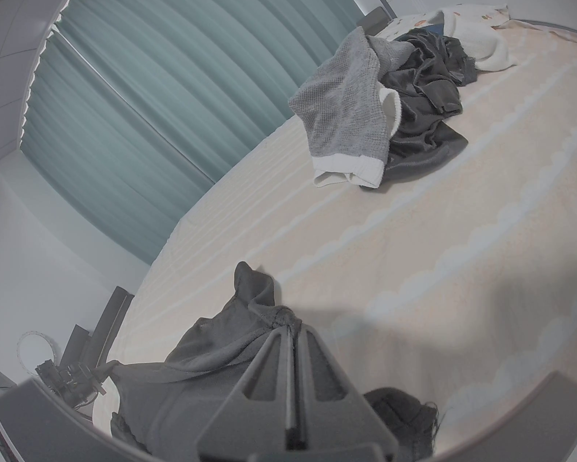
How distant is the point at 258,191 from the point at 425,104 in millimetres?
367

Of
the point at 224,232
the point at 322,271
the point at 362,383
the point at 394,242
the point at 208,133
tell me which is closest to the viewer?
the point at 362,383

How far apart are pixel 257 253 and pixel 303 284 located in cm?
11.1

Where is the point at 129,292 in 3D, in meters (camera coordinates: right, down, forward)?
(-1.915, 0.738, 1.785)

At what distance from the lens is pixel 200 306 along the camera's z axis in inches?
11.17

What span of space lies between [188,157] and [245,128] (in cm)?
54.8

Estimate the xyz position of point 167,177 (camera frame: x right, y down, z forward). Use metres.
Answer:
(-1.097, -0.477, 1.493)

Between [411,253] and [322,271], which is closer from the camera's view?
[411,253]

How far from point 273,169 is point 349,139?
11.88 inches

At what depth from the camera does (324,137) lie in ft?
0.833

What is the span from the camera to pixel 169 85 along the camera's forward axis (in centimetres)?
102.2

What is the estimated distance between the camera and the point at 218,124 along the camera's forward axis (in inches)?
49.92

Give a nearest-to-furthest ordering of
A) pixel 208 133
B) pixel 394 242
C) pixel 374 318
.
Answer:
pixel 374 318 → pixel 394 242 → pixel 208 133

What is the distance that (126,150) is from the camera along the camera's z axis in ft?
4.154

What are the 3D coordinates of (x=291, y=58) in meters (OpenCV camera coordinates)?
(0.022, -1.177, 1.014)

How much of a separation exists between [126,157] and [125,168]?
4.67 inches

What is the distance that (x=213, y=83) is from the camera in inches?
42.22

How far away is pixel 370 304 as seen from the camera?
0.123m

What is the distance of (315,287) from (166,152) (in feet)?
5.690

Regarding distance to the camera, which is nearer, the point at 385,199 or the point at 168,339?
the point at 385,199

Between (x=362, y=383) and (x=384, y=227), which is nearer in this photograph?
(x=362, y=383)

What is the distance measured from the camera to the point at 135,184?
4.865 feet

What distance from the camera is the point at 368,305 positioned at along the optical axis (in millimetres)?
124
